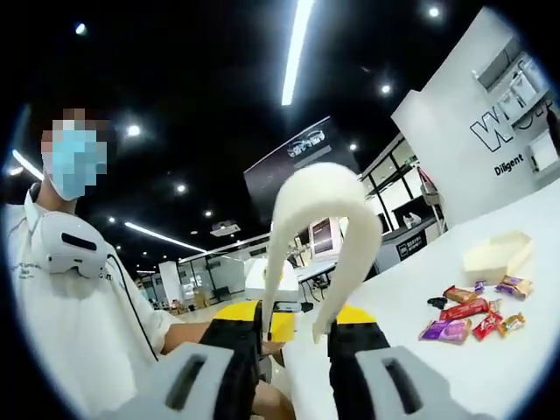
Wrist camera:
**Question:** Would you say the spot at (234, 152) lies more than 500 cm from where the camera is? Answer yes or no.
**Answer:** No.

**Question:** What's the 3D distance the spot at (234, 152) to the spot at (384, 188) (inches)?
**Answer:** 133.2 in.

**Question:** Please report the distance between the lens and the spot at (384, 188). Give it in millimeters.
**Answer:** 3942 mm.

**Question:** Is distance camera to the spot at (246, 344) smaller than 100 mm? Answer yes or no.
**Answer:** Yes.

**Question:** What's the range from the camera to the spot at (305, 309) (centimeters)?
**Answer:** 59.6 cm.

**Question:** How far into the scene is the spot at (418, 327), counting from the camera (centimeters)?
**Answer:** 21.9 cm.

